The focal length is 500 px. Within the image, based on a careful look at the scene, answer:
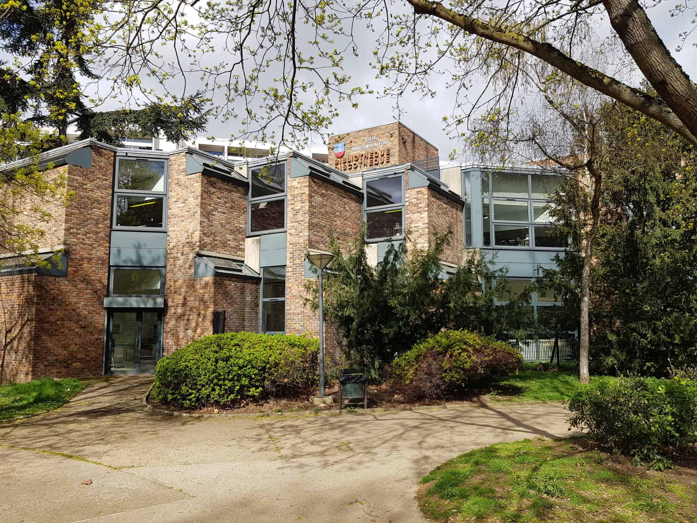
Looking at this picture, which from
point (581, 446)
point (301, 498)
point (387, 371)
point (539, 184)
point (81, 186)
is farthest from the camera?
point (539, 184)

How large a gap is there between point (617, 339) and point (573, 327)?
1992mm

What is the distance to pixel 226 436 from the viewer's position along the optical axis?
27.7 feet

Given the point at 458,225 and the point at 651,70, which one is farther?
the point at 458,225

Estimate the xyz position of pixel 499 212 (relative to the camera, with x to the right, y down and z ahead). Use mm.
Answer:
(6639, -2137, 22078)

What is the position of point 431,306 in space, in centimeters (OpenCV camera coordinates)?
(204, 110, 1238)

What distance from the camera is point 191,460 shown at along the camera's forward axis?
22.7ft

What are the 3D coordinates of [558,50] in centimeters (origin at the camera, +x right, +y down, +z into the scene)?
(206, -207, 493)

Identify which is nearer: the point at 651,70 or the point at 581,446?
the point at 651,70

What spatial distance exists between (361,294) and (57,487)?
26.8 feet

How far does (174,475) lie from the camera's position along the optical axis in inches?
242

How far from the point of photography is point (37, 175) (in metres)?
10.9

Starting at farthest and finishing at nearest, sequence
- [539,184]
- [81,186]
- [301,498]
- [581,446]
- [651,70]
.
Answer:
[539,184] > [81,186] > [581,446] > [301,498] > [651,70]

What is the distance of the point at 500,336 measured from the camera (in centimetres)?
1341

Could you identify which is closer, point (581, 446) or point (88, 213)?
point (581, 446)

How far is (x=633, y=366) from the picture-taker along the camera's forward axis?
13.7 metres

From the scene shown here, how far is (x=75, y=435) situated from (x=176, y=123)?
63.5 ft

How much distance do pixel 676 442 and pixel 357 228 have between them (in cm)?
1491

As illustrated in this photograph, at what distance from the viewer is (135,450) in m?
7.46

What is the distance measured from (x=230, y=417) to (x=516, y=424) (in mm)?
5457

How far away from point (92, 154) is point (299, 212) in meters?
7.06

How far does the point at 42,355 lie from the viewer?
14359mm

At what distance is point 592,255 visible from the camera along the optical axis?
48.0 feet
